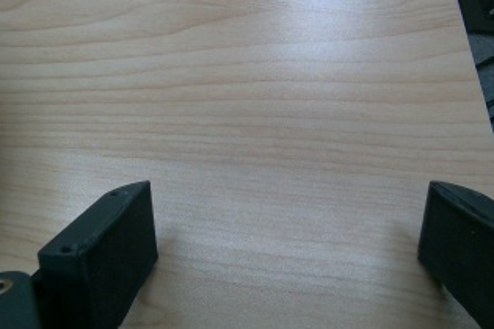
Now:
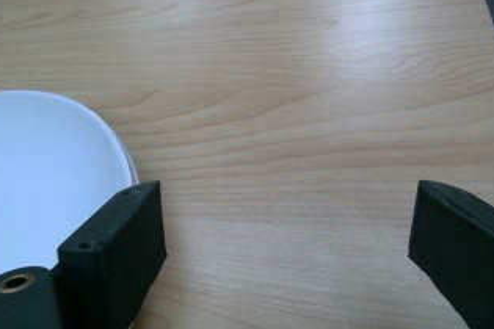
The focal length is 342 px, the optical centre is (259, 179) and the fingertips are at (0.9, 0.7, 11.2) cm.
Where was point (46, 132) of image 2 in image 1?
out of view
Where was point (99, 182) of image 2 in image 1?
out of view
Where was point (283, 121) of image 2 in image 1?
[197, 42]
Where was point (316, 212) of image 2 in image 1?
[226, 149]
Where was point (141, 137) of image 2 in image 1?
[8, 49]
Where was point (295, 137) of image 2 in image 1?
[211, 61]
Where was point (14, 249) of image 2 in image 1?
out of view
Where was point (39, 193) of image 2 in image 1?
out of view
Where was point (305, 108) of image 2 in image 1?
[227, 31]
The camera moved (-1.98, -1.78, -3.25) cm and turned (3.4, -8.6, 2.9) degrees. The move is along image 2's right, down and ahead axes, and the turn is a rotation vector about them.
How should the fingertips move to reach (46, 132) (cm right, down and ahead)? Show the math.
Match in image 1: out of view, so can't triangulate
Depth ≈ 18.3 cm
Right of the camera = (x - centre x) * depth / focal length = (46 - 259) * 18.3 / 342 = -11.4 cm
Down from the camera = (y - centre y) * depth / focal length = (132 - 179) * 18.3 / 342 = -2.5 cm
From the fingertips = (right, down, depth) - fingertips = (-11.4, -2.5, 18.3) - (0.9, 0.7, 11.2) = (-12.3, -3.2, 7.1) cm
Between the fingers? no
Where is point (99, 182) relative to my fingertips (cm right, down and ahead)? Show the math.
Match in image 1: out of view, so can't triangulate
Depth ≈ 16.5 cm
Right of the camera = (x - centre x) * depth / focal length = (99 - 259) * 16.5 / 342 = -7.7 cm
Down from the camera = (y - centre y) * depth / focal length = (182 - 179) * 16.5 / 342 = 0.1 cm
From the fingertips = (right, down, depth) - fingertips = (-7.7, 0.1, 16.5) - (0.9, 0.7, 11.2) = (-8.6, -0.6, 5.3) cm
Between the fingers? no
